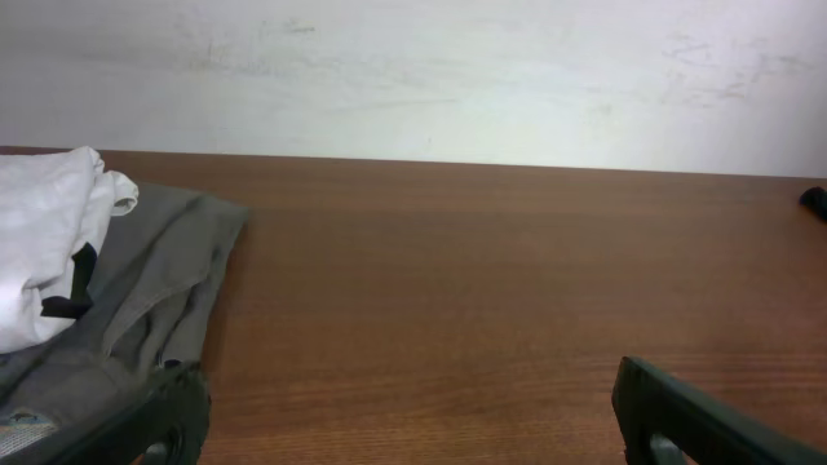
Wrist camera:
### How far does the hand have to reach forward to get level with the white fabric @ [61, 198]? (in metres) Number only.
0.205

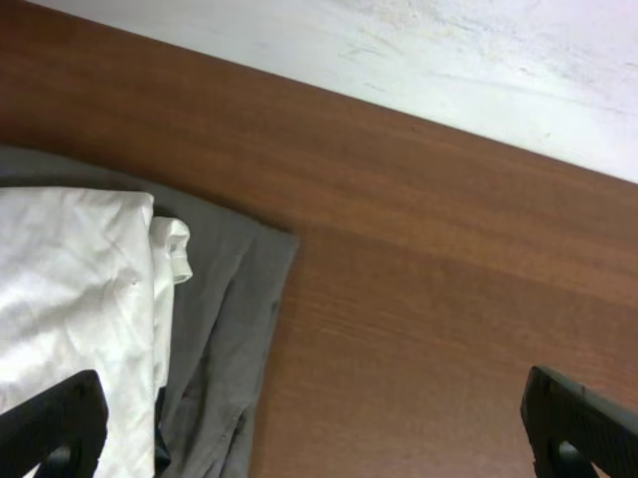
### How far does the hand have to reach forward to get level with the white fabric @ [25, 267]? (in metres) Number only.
0.177

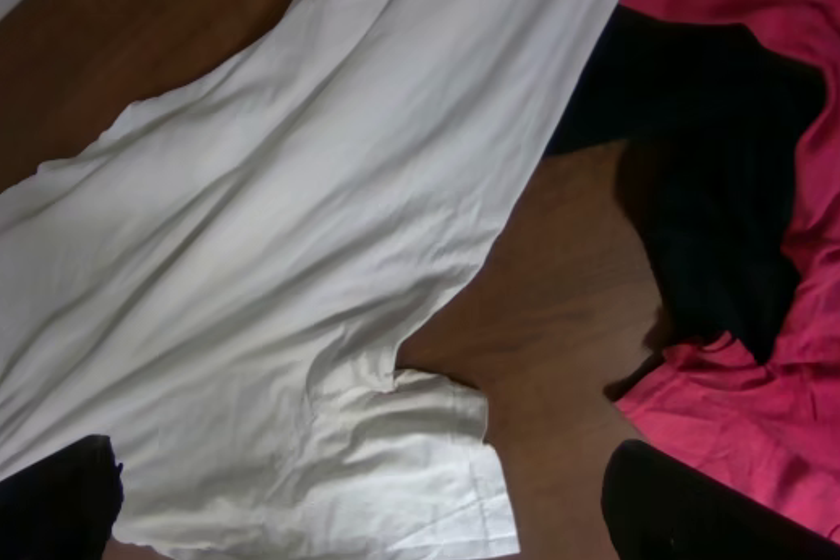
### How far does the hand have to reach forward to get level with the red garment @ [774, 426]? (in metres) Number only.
0.171

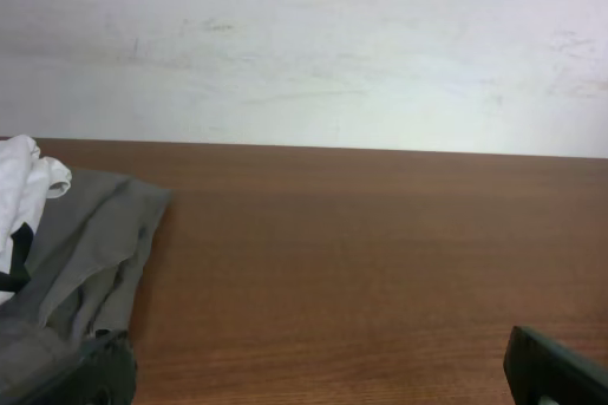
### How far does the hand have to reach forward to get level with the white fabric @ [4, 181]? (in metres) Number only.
0.207

